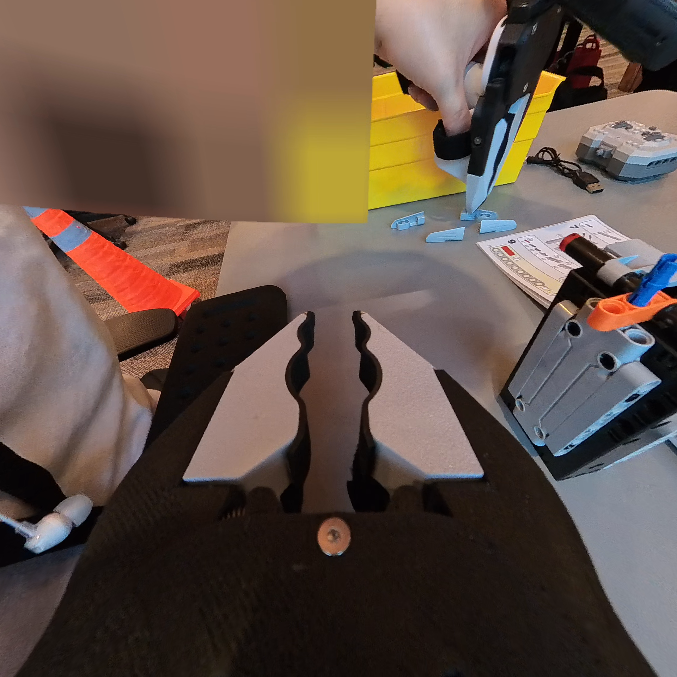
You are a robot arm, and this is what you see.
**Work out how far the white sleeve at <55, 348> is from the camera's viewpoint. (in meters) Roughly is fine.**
0.19 m.

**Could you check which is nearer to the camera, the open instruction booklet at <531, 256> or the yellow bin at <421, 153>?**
The open instruction booklet.

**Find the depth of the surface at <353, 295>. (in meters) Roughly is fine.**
0.28 m.

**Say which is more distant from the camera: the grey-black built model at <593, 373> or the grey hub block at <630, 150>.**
The grey hub block.

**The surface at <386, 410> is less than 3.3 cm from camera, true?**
No.

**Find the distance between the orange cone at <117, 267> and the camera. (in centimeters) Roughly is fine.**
112 cm.

